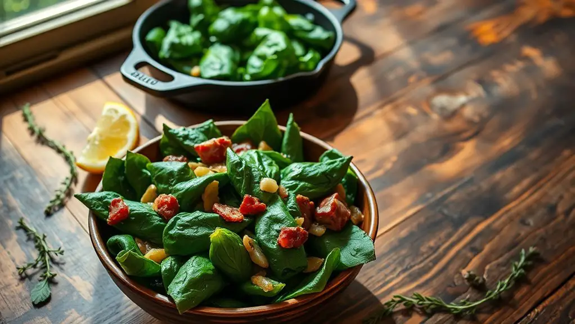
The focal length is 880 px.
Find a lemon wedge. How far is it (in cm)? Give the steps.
Position in the image: (109, 137)
Edges: (86, 170), (130, 109)
Size in the image = √((130 - 86)² + (170 - 109)²) = 75 px
Real size ≈ 6.1 cm
Distance = focal length × real size / size in the image = 880 × 6.1 / 75 = 71.6 cm
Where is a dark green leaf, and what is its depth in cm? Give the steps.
Position in the image: (136, 217)
Edges: (76, 193), (161, 231)
Size in the image = √((161 - 76)² + (231 - 193)²) = 93 px
Real size ≈ 6.1 cm
Distance = focal length × real size / size in the image = 880 × 6.1 / 93 = 57.7 cm
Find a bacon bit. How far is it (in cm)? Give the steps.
Position in the image: (212, 150)
Edges: (198, 155), (231, 143)
Size in the image = √((231 - 198)² + (155 - 143)²) = 35 px
Real size ≈ 2.4 cm
Distance = focal length × real size / size in the image = 880 × 2.4 / 35 = 60.3 cm
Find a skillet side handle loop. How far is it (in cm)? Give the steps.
Position in the image: (151, 80)
Edges: (122, 64), (201, 83)
Size in the image = √((201 - 122)² + (83 - 64)²) = 81 px
Real size ≈ 6.7 cm
Distance = focal length × real size / size in the image = 880 × 6.7 / 81 = 72.8 cm
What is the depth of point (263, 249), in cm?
56.6
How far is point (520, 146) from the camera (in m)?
0.778
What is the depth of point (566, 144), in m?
0.781
